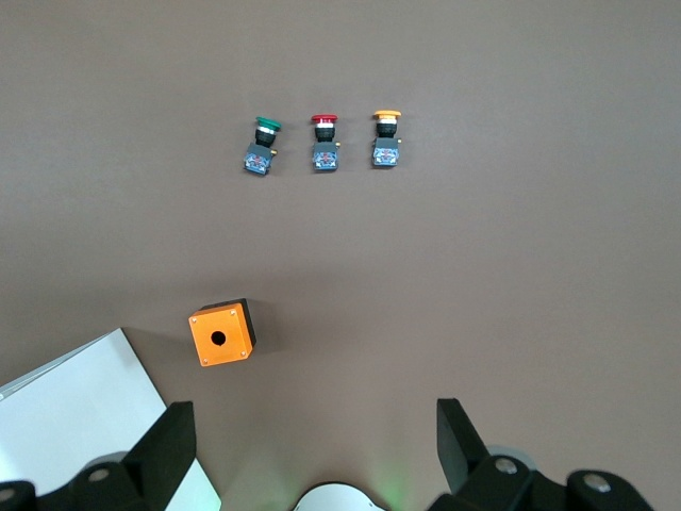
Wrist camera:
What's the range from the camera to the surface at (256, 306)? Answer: Relative to the camera, the surface at (256, 306) sits at a depth of 65.2 centimetres.
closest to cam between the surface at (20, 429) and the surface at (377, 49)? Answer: Between the surface at (20, 429) and the surface at (377, 49), the one more in the foreground is the surface at (20, 429).
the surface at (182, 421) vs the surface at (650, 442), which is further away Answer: Comparing how far the surface at (182, 421) and the surface at (650, 442) are from the camera, the farther is the surface at (650, 442).
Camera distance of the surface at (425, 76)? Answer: The depth at the surface at (425, 76) is 59.5 centimetres.
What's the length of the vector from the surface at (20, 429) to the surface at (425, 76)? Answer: The direct distance between the surface at (20, 429) and the surface at (425, 76) works out to 65.1 centimetres.
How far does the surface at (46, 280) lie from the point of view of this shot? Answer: Measured from the camera, the surface at (46, 280) is 64.8 centimetres away.
